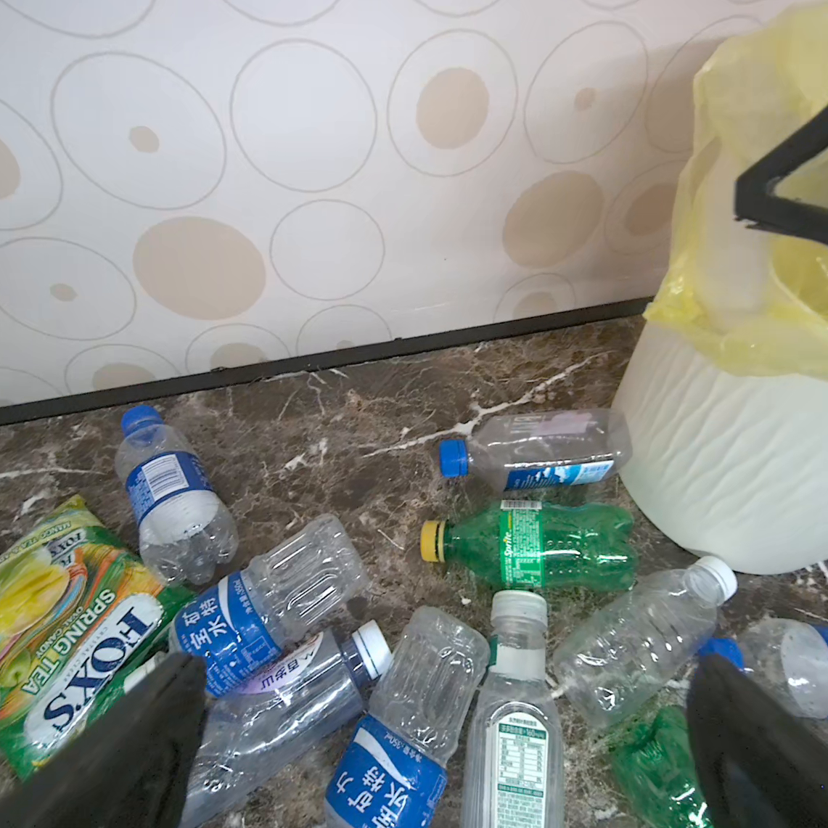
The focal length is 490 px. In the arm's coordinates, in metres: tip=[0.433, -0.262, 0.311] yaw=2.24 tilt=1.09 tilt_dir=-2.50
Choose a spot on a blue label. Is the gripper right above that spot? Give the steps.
Blue label: pixel (402, 770)
Going straight down, the gripper lands at: (415, 752)
Gap right in the picture ≈ -0.008 m
Gap up in the picture ≈ -0.008 m
Picture right, in the arm's axes = (cos(yaw), sin(yaw)) = (cos(2.24), sin(2.24)) = (-0.620, 0.784)
Picture up, in the arm's axes = (-sin(yaw), cos(yaw)) = (-0.784, -0.620)
Move = gap right × picture right + gap up × picture up = -0.008 × (-0.620, 0.784) + (-0.008) × (-0.784, -0.620) = (0.011, -0.001) m
Goal = tip + move = (0.433, -0.262) + (0.011, -0.001) = (0.444, -0.263) m
Length of the move = √(0.011² + (-0.001)²) = 0.011 m
Lined up (within 0.02 m)? 0.011 < 0.02, so yes
